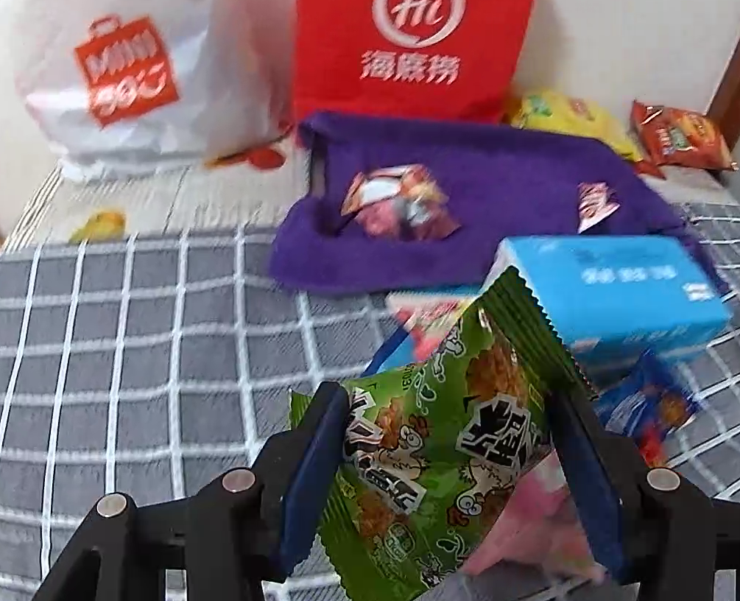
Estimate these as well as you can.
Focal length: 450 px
Prompt: What's the z-distance of the purple cloth seen at <479, 199> from the camera in centimeters? Number only.
Response: 39.4

Prompt: Which is the more faraway one, the light blue box seen at <613, 294> or the red paper bag seen at <422, 1>?
Response: red paper bag

Prompt: What's the camera's distance to the spot at <370, 175> in centimeters? Number only.
Response: 30.1

Prompt: Which of the two, the green snack packet seen at <435, 451> or the white plastic bag seen at <127, 15>, is further from the camera?
Response: white plastic bag

Prompt: Does the spot at <366, 542> sit beyond the 4.9 cm mark from the camera? Write 1 for yes and 0 for no.
Response: 1

Prompt: How far does the camera sit from the spot at <652, 23> in centimeters? Number only.
Response: 45.8

Prompt: I'd like to know which is nearer the camera: the spot at <643, 375> or the spot at <177, 199>.
Response: spot at <643, 375>

Prompt: I want to know how far the spot at <156, 417> is from the camera. Report lengths in centimeters. Number only.
Response: 22.9

